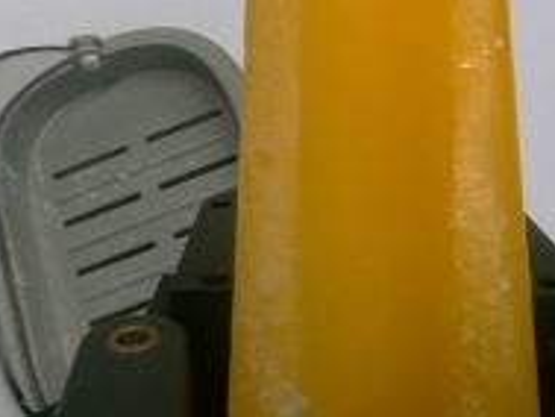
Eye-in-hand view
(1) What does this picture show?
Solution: A close-up of a smooth yellow-orange object in front of dark gripper parts, with a grey slotted tray-like item behind on a pale surface.
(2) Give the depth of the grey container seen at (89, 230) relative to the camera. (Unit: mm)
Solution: 194mm.
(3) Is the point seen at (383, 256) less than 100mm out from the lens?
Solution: Yes.
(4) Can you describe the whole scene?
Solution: A yellow-orange object with whitish scuffs runs from the top to the bottom of the view, with dark gripper parts on either side of it. Behind it on the left, a grey tray-like item with a rounded end lies on a pale, plain surface.
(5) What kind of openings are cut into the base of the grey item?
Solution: It has rows of narrow, straight slots.
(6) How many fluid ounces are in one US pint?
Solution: 16 fluid ounces
